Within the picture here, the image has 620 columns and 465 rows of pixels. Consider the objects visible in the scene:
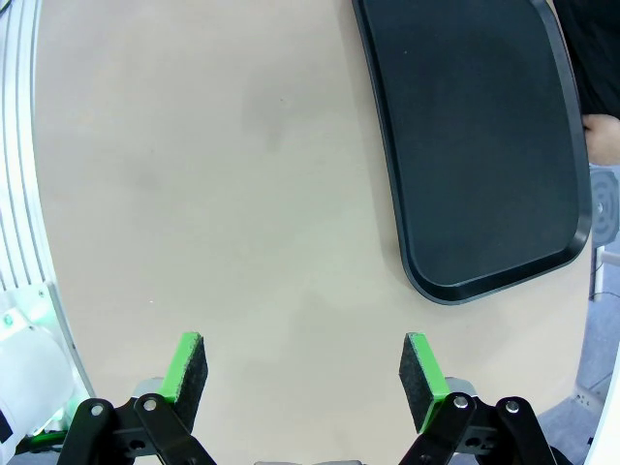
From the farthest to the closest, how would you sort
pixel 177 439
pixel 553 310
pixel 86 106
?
pixel 553 310, pixel 86 106, pixel 177 439

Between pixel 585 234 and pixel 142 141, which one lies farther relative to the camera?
pixel 585 234

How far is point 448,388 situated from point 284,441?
288mm

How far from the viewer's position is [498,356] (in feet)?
1.13

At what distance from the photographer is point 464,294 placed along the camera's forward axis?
0.31 metres

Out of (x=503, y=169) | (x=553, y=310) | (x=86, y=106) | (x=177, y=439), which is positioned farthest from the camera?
(x=553, y=310)

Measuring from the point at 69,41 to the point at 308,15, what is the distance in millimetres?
230

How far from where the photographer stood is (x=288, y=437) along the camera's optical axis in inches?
12.60

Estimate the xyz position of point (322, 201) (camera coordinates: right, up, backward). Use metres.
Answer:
(0.009, 0.033, -0.292)

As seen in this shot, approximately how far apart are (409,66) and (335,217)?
6.07 inches

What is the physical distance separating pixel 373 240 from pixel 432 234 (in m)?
0.06

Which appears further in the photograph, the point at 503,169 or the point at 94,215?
the point at 503,169

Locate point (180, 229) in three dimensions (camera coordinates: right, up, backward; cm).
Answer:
(-10.9, 0.9, -27.9)

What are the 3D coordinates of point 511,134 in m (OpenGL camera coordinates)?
(0.205, 0.108, -0.305)

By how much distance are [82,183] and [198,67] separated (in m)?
0.14

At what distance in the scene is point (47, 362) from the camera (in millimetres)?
359

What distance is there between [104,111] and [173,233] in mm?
128

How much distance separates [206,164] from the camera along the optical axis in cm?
27.4

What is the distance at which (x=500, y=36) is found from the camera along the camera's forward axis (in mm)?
289

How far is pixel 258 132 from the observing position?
277mm

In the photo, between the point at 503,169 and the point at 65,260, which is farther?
the point at 503,169

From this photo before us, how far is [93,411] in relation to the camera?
0.08 meters

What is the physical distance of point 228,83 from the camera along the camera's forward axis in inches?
10.52
